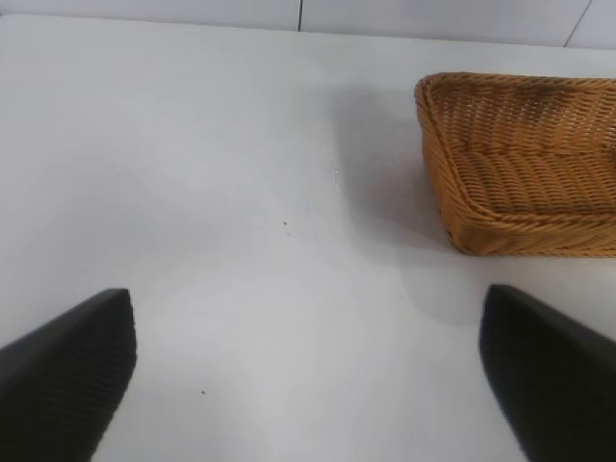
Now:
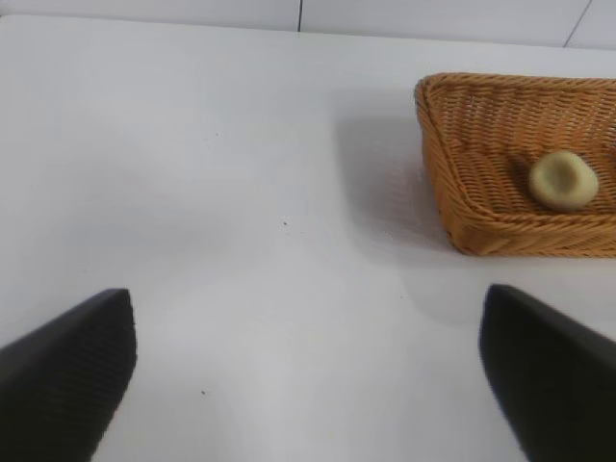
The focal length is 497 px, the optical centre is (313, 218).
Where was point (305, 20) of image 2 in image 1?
[305, 20]
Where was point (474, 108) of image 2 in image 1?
[474, 108]
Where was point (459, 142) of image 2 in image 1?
[459, 142]
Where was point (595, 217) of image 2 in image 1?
[596, 216]
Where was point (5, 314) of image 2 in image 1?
[3, 314]
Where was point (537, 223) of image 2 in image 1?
[538, 223]
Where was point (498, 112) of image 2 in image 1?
[498, 111]
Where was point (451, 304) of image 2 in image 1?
[451, 304]
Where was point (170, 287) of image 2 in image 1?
[169, 287]
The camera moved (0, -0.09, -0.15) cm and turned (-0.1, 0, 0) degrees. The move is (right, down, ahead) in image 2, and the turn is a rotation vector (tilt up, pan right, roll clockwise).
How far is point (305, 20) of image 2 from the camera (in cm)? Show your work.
Same point in image 1: (305, 20)
Lens distortion: small
With the camera's turn undone = (305, 20) rotated by (0.1, 0, 0) degrees = (305, 19)
Disparity in y = 19 - 20 = -1 px, too small to triangulate
Depth ≈ 67.7 cm
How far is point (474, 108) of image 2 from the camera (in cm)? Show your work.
Same point in image 1: (474, 108)
Lens distortion: small
With the camera's turn undone = (474, 108) rotated by (0.1, 0, 0) degrees = (474, 107)
Disparity in y = 107 - 108 = -1 px, too small to triangulate
Depth ≈ 51.5 cm
